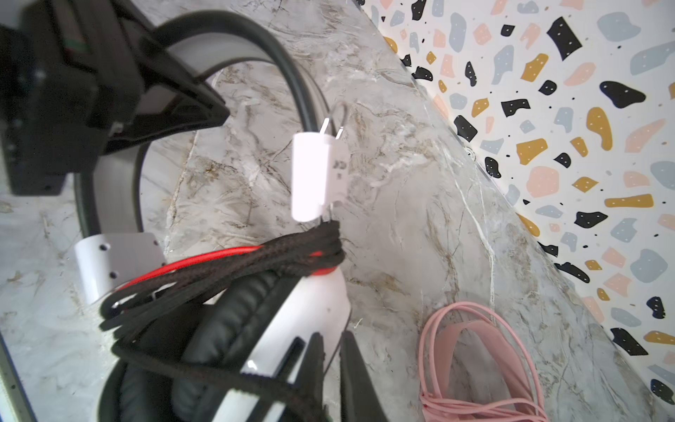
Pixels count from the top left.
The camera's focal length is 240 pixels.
Input: distance from camera to the point at <236, 106>, in meters?
Output: Roughly 0.387 meters.
Input: Is the point at <178, 70> farther from the camera than the point at <528, 230>, or is it the other way around?
Output: The point at <528, 230>.
Input: What's the spatial distance between the point at <599, 280> and the point at <576, 402>, in meters?
Output: Roughly 0.213 meters.
Input: From the point at <178, 70>, how far is the point at <81, 65>, in meters?
Output: Roughly 0.058 meters.
Input: Can you tell how far the point at <599, 280> is from the camera, in meters?
Output: Roughly 0.453 meters.
Input: Order the point at <576, 402> and the point at <81, 65> by distance to the camera: which is closest?
Output: The point at <81, 65>.
Input: Distance between the point at <528, 230> and the point at <349, 51> please
Use meters.
Output: Roughly 0.530 meters.
